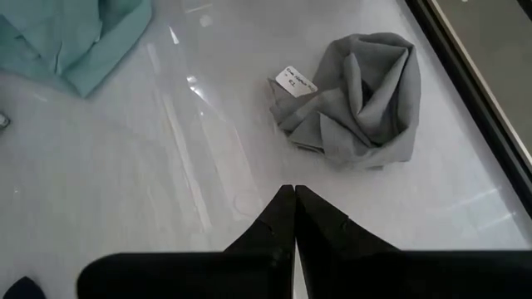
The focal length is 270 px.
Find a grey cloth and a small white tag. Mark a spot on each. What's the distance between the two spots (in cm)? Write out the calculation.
Grey cloth: at (352, 121), depth: about 29.5 cm
Small white tag: at (298, 85), depth: about 35.0 cm
Gap across the image: about 7.5 cm
Depth gap = 35.0 - 29.5 = 5.5 cm
Distance = sqrt(gap across the image^2 + depth gap^2) = sqrt(7.5^2 + 5.5^2) = 9.3 cm
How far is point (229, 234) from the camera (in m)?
0.318
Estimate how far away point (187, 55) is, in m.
0.376
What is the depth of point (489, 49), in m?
1.343
